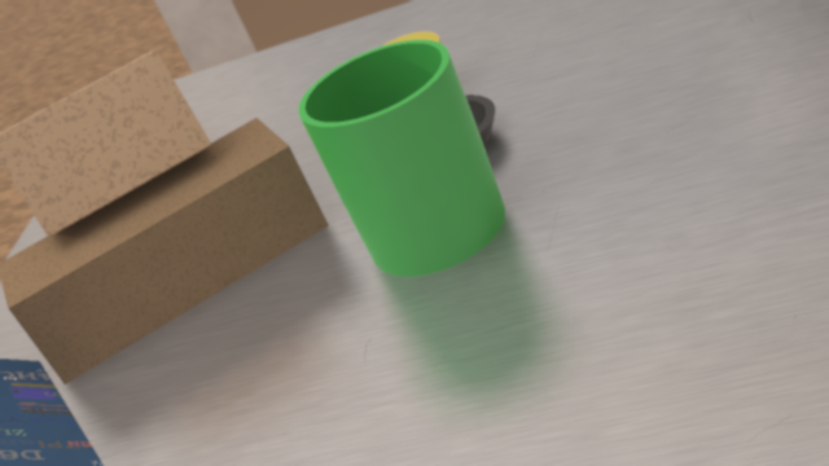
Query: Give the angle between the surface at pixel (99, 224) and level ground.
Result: About 0°.
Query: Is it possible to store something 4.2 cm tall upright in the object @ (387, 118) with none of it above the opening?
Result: Yes.
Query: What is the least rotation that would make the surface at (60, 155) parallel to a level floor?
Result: About 70°.
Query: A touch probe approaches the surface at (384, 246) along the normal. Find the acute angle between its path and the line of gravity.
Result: About 88°.
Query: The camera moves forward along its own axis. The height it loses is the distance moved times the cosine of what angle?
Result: About 59°.
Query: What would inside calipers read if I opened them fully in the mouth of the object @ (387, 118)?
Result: About 5.4 cm.
